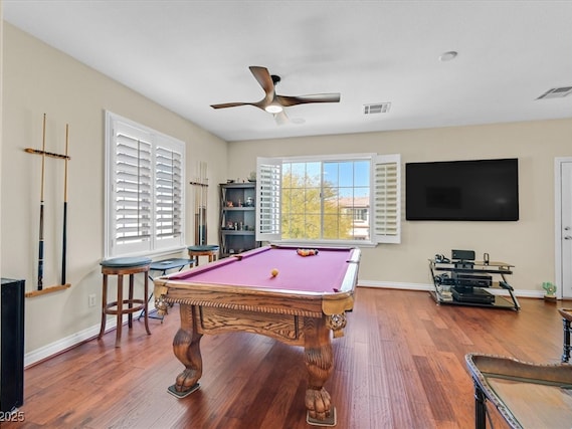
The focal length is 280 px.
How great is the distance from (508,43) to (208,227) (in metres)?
4.50

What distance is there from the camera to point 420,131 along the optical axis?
186 inches

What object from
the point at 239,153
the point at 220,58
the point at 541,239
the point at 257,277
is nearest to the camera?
the point at 257,277

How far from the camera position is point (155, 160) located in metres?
3.66

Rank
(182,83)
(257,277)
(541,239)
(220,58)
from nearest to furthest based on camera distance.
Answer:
(257,277), (220,58), (182,83), (541,239)

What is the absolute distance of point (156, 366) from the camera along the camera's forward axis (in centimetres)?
233

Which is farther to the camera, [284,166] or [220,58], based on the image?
[284,166]

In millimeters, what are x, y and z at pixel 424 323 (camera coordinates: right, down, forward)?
(1618, 1266, 3289)

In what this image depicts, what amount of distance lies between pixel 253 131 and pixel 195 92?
1662 millimetres

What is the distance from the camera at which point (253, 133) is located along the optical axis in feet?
16.7

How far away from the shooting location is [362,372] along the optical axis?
7.34 ft

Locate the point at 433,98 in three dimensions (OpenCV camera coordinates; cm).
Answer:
(185, -145, 353)

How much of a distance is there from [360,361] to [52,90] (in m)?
3.58

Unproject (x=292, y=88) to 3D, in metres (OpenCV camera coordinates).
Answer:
(0.07, -1.44, 3.25)

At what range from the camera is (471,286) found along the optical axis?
3976 mm

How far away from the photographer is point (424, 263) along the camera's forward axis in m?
4.70

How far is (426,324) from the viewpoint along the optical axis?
3.26 m

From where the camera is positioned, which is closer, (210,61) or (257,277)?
(257,277)

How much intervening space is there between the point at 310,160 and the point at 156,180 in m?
2.70

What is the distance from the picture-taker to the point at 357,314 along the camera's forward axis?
3.56m

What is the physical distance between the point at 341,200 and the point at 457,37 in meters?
3.12

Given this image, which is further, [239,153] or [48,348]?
[239,153]

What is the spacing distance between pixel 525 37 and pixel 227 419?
3.59 metres
